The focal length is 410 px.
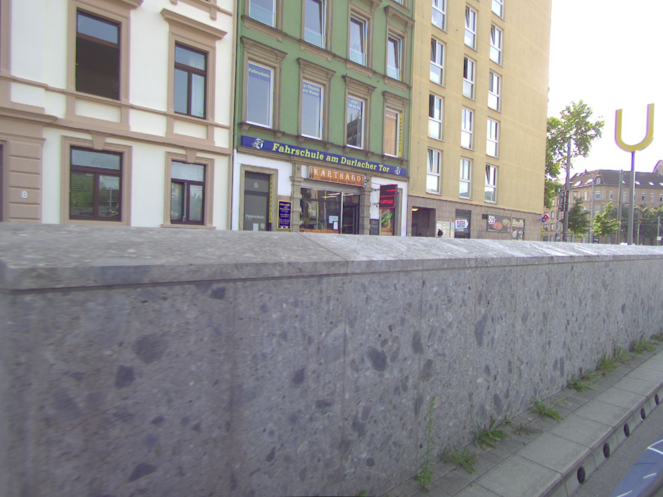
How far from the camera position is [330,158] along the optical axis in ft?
53.6

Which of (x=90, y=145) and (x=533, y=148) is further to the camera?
(x=533, y=148)

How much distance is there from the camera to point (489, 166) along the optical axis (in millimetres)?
24896

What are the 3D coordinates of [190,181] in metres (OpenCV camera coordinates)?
(-4.45, -2.06, 12.99)

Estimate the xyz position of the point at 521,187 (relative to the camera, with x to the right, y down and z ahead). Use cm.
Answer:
(1256, -385, 2715)

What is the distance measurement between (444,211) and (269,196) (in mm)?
10634

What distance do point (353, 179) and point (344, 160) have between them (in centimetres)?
87

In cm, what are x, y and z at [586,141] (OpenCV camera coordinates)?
(2664, -1074, 4290)

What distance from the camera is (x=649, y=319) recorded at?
586cm

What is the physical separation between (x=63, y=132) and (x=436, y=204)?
1632 centimetres

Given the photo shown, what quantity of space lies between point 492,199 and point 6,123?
23162 millimetres

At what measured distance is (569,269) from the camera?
12.6 ft

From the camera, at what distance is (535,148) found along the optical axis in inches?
1112

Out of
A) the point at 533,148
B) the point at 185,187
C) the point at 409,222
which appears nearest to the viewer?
the point at 185,187

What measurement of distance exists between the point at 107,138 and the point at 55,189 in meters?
1.86

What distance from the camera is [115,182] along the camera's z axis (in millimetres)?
11588

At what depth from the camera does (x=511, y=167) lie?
2616cm

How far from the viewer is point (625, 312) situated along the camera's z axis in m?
5.08

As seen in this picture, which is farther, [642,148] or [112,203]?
[112,203]

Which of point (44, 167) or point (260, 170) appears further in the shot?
point (260, 170)

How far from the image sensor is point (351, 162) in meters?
17.0

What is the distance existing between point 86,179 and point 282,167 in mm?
6348

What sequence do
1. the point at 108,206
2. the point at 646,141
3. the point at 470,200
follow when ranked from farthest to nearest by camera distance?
the point at 470,200
the point at 108,206
the point at 646,141
